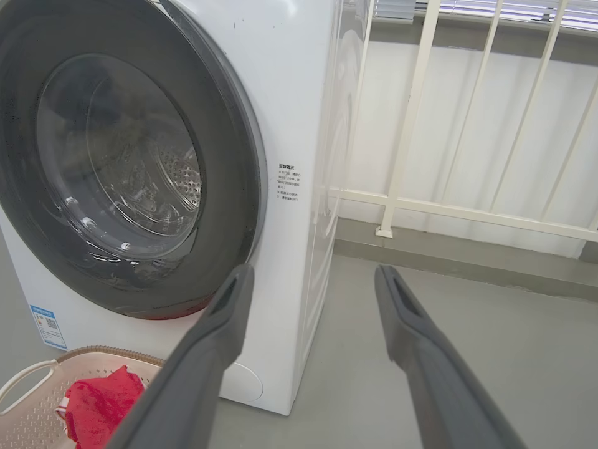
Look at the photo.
Operator: How far would I have to move to get from pixel 559,123 to pixel 473,214 in a straight line?
A: 28.7 centimeters B: 44.5 centimeters
Robot: B: 44.5 centimeters
Operator: depth check: pixel 569,419 beyond pixel 355,259?
A: Yes B: No
Robot: B: No
Operator: Pixel 569,419 and pixel 2,181: distance?
A: 118.8 centimeters B: 59.8 centimeters
Robot: A: 118.8 centimeters
Operator: I want the one farther from the camera, pixel 559,123 or pixel 2,181.
A: pixel 2,181 B: pixel 559,123
Robot: B: pixel 559,123
